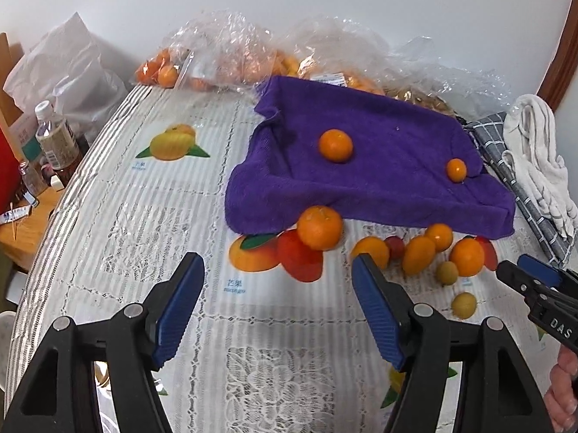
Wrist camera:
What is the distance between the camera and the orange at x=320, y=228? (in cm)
The camera is 21.9 cm from the orange at x=320, y=228.
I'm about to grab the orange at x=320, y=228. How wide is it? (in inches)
1.6 in
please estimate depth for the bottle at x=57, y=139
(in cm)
Maybe 30.0 cm.
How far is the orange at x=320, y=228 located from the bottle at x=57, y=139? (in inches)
About 15.7 in, straight-line.
